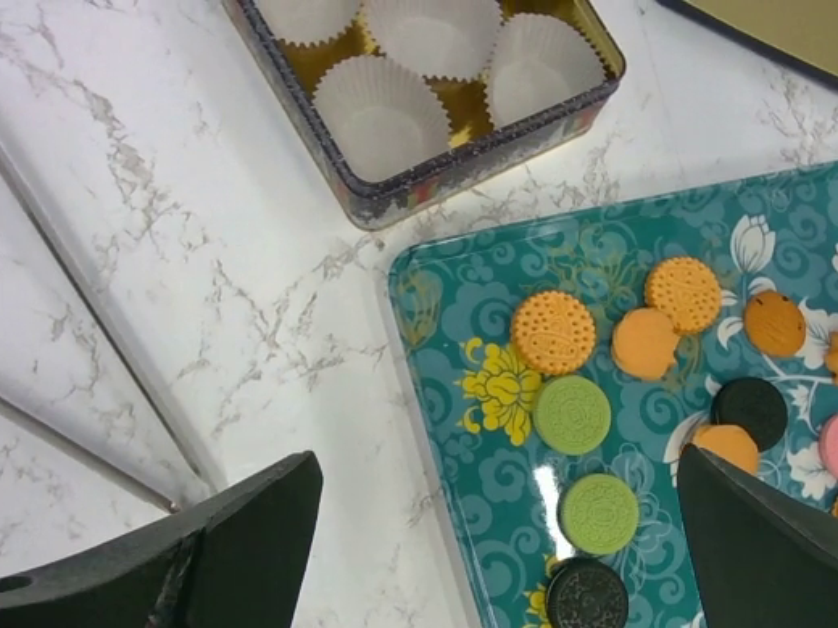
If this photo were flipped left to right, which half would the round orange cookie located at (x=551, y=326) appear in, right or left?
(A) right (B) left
(B)
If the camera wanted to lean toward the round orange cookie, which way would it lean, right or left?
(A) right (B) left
(A)
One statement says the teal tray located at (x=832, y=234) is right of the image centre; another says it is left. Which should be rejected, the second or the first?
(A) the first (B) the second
(B)
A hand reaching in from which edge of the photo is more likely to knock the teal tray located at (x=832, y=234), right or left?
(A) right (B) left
(A)
